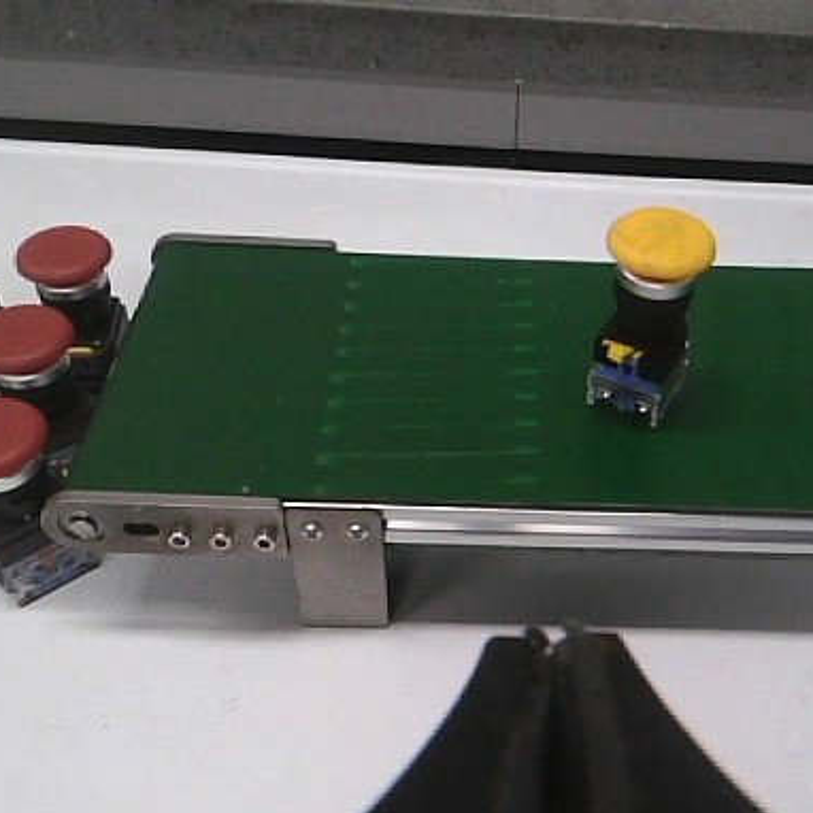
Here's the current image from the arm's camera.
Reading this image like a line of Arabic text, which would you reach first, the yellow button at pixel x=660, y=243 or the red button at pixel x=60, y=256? the yellow button
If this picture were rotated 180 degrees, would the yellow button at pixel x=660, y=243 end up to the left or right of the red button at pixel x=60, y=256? left
